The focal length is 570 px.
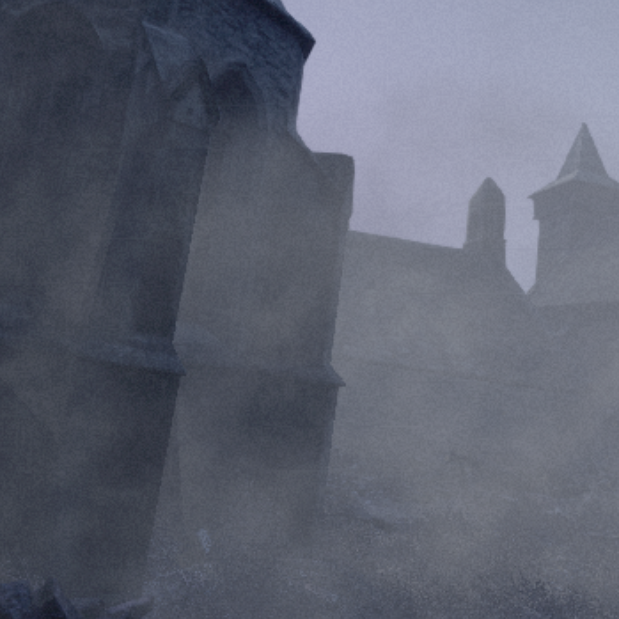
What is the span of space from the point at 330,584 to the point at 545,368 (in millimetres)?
19491

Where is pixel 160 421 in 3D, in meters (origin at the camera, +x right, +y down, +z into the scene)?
(-1.35, 0.97, 5.13)

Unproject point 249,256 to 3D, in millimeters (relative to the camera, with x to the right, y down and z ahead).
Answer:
(-872, -775, 7867)

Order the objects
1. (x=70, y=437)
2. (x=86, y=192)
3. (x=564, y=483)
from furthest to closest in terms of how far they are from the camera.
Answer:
(x=564, y=483) → (x=86, y=192) → (x=70, y=437)

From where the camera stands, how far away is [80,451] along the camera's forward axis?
502cm

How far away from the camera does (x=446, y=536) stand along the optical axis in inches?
376

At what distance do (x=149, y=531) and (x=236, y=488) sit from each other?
8.54ft

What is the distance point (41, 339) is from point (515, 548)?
734 centimetres

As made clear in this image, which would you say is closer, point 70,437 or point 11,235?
point 70,437

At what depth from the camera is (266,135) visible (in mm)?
7985

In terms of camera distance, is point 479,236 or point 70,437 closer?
point 70,437

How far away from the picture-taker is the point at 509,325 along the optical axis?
25.8 metres

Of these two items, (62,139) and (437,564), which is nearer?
(62,139)

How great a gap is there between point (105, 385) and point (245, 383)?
3.11 meters

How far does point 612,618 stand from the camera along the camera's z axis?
7.06 meters

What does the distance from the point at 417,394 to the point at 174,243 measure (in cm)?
1806

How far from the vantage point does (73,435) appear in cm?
524

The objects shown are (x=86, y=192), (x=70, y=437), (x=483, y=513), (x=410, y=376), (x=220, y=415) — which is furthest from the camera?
(x=410, y=376)

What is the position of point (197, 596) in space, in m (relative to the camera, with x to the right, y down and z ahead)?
(-1.09, 2.65, 5.68)

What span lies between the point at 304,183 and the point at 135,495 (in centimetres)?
488

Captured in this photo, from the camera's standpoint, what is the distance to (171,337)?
5.31 m

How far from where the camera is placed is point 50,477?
5549 millimetres

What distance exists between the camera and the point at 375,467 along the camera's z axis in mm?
14364
